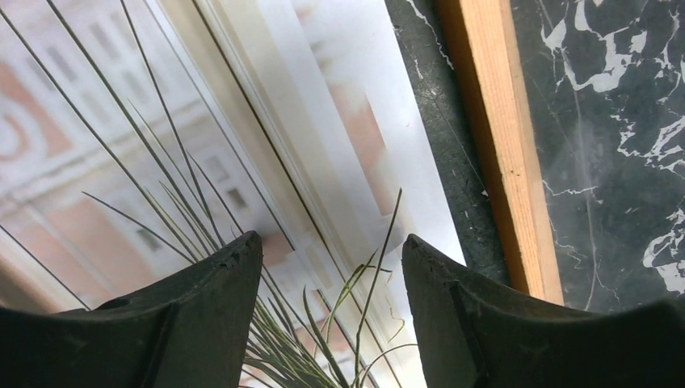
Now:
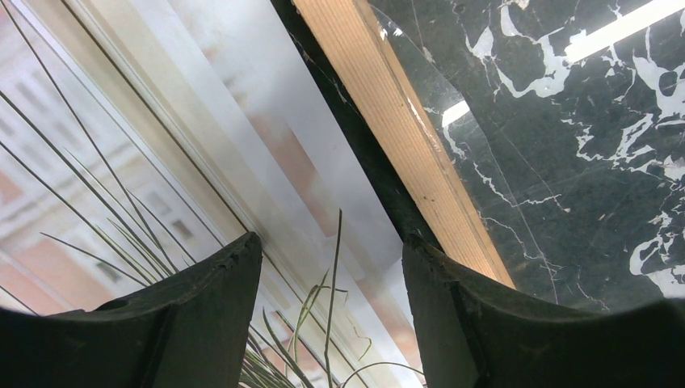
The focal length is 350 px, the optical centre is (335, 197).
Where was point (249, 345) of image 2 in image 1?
[283, 325]
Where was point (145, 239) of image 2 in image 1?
[196, 206]
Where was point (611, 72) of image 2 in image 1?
[661, 74]
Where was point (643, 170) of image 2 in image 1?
[670, 168]
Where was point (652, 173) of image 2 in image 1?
[677, 172]
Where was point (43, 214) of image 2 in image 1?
[89, 171]
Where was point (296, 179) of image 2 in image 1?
[363, 152]
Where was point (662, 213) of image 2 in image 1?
[679, 210]
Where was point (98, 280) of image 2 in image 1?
[135, 248]
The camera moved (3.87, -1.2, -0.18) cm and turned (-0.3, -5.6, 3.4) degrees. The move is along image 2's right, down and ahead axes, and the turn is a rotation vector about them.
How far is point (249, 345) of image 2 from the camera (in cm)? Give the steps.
Same point in image 1: (283, 325)
Lens distortion: small
Without the rotation = (283, 325) rotated by (0.3, 5.6, -3.4) degrees = (325, 324)
Disparity in x = 325 - 249 = 76 px
Pixels from centre = 325 - 335 = -10 px
Depth = (focal length * move right - pixels from centre * move ahead) / disparity = (350 * 3.87 - (-10) * (-0.18)) / 76 = (1354.5 - 1.8) / 76 = 1352.7 / 76 = 17.8 cm
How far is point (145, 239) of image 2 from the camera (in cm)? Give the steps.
Same point in image 1: (196, 206)
Lens distortion: small
Without the rotation = (196, 206) rotated by (0.3, 5.6, -3.4) degrees = (235, 211)
Disparity in x = 235 - 145 = 90 px
Pixels from centre = 235 - 335 = -100 px
Depth = (focal length * move right - pixels from centre * move ahead) / disparity = (350 * 3.87 - (-100) * (-0.18)) / 90 = (1354.5 - 18) / 90 = 1336.5 / 90 = 14.8 cm
